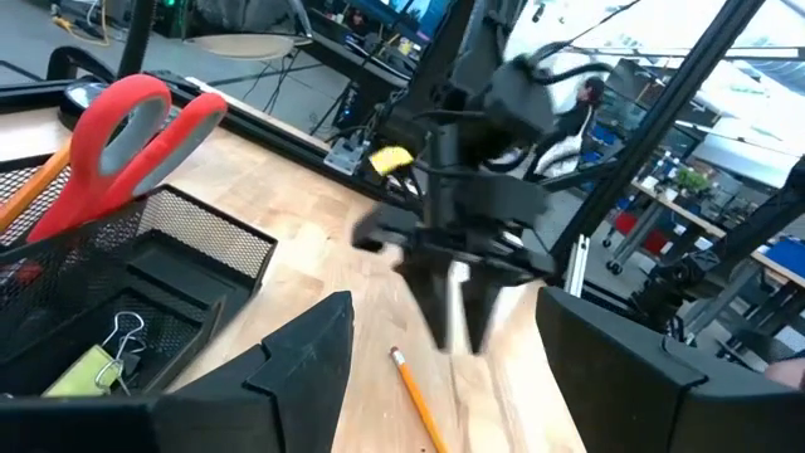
Operator: Up or down in the image to point at the pencil at (398, 357)?
Options: down | up
Robot: down
Operator: sideways offset the organizer at (166, 262) vs gripper
Options: 19.8 cm to the left | 19.8 cm to the right
Robot: 19.8 cm to the left
Operator: How far away is the scissors from the hand's fingertips?
Options: 15.0 cm | 8.3 cm
Robot: 15.0 cm
Operator: Find the distance between the organizer at (166, 262) and the camera.
Options: 17.7 cm | 31.6 cm
Robot: 31.6 cm
Operator: am i left of the pencil at (398, 357)
Options: No | Yes
Robot: No
